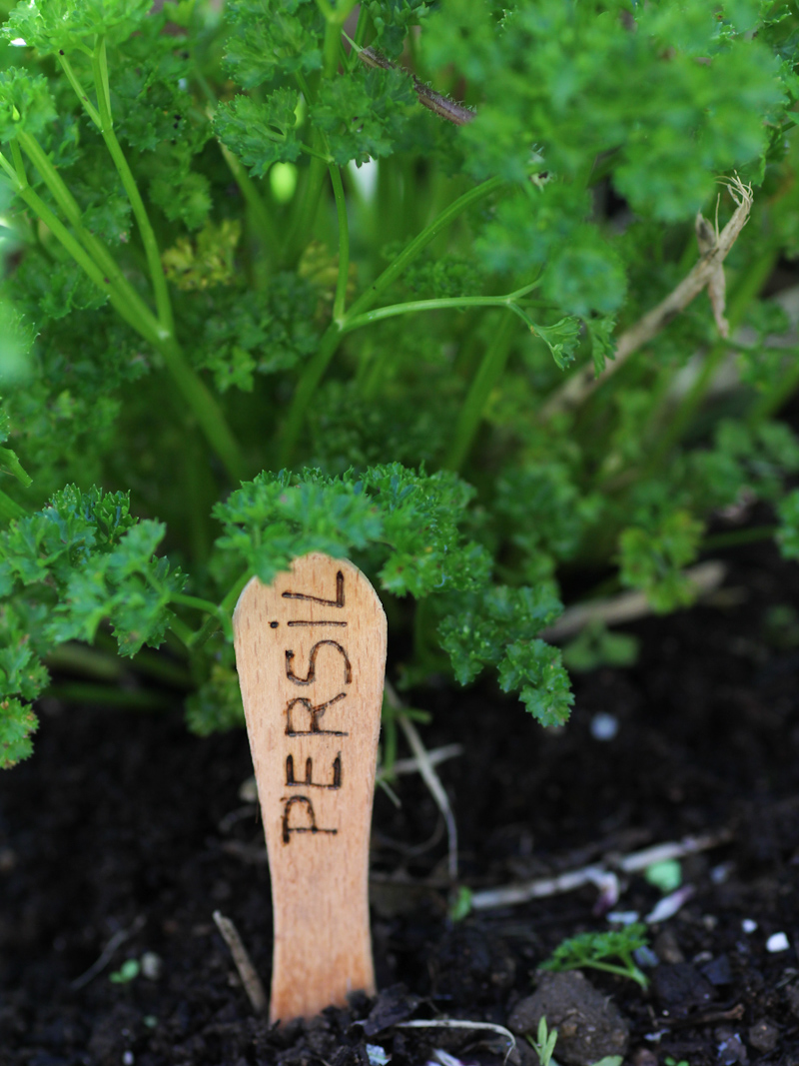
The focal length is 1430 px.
<question>How long is it, the dry twig near (x=595, y=872)?</question>
<answer>roughly 56 mm</answer>
<question>Check which of the green stem near (x=128, y=303) and the dry twig near (x=595, y=872) is farther from the camera.</question>
<answer>the dry twig</answer>
<question>Please determine how far apart the dry twig near (x=595, y=872) and the green sprout in soil near (x=602, y=953) are.</question>
<answer>roughly 37 mm</answer>
<question>What would you say the width of the green stem near (x=128, y=303) is?</question>
<answer>roughly 4 mm</answer>
